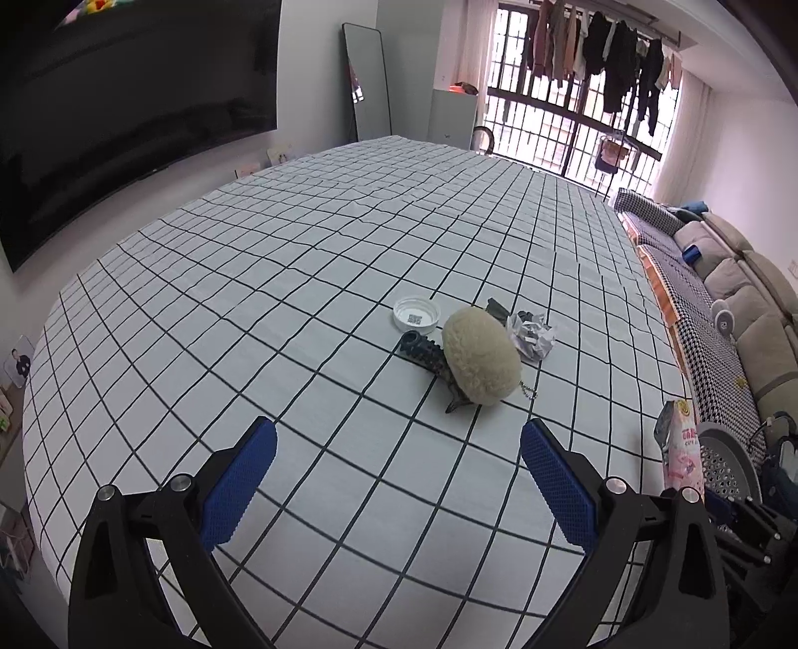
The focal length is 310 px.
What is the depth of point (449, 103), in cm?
174.4
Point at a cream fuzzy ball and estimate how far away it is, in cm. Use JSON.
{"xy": [480, 354], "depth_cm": 17.6}
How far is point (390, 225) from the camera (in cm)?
39.9
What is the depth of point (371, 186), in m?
0.514
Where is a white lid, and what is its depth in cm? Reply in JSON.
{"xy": [419, 314], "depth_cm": 27.6}
